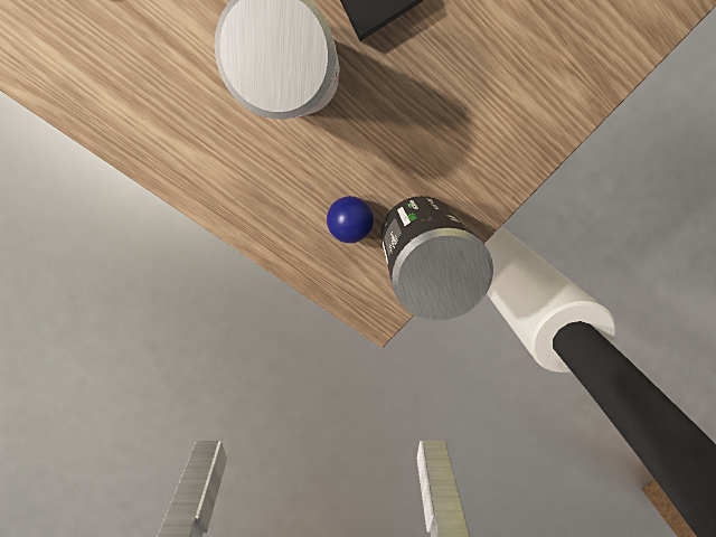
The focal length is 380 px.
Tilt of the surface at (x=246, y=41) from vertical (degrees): 90 deg
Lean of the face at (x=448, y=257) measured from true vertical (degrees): 90 deg
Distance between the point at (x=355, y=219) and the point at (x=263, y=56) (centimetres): 14.9 cm
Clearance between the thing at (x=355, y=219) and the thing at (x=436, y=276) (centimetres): 1.1 cm
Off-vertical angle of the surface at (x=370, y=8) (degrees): 90 deg
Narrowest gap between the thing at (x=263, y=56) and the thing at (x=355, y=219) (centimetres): 7.4 cm
